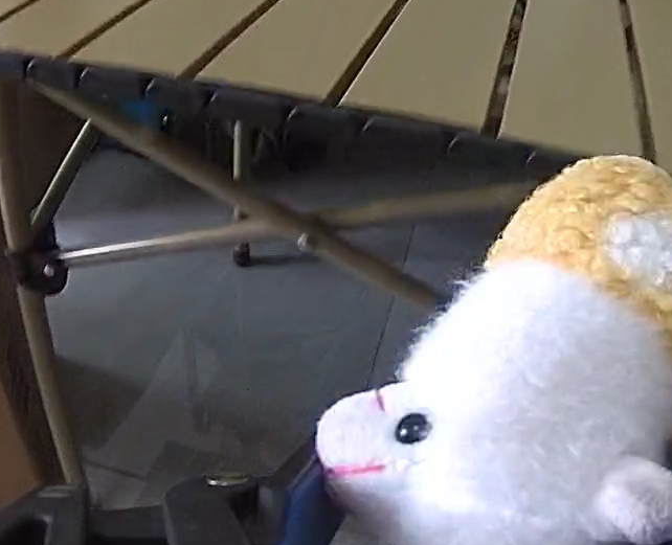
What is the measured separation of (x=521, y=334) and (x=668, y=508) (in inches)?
1.57

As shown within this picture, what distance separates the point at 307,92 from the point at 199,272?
2.398ft

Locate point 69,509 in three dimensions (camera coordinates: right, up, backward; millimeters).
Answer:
(-35, -30, -93)

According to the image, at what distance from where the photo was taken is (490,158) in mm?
275

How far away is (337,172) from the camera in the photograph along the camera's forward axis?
1.20 meters

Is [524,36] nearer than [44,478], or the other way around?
[524,36]

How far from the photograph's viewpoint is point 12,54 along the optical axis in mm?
312

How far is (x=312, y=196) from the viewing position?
114.7 centimetres

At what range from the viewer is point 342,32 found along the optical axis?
13.58 inches

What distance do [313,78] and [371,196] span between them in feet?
2.79

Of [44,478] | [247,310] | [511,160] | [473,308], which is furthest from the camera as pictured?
[247,310]

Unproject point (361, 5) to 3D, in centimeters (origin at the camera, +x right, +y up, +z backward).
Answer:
(1.0, 13.3, -37.7)

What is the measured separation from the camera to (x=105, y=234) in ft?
3.45

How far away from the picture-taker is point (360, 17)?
1.191 ft

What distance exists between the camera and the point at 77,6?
35.9 centimetres

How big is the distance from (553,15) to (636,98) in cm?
10.0

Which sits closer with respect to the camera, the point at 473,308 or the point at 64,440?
the point at 473,308

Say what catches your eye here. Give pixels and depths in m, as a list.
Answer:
- plush toy [608, 391]: 0.123 m
- slatted tabletop [396, 16]: 0.370 m
